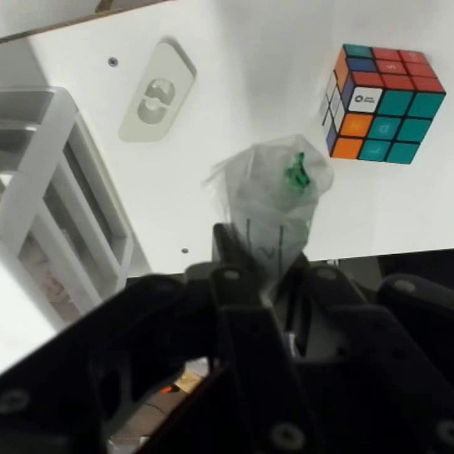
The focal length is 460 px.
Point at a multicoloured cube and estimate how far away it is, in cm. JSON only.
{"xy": [384, 96], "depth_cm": 29.3}
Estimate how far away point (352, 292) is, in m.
0.12
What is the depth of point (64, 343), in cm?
9.7
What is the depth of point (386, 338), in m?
0.09
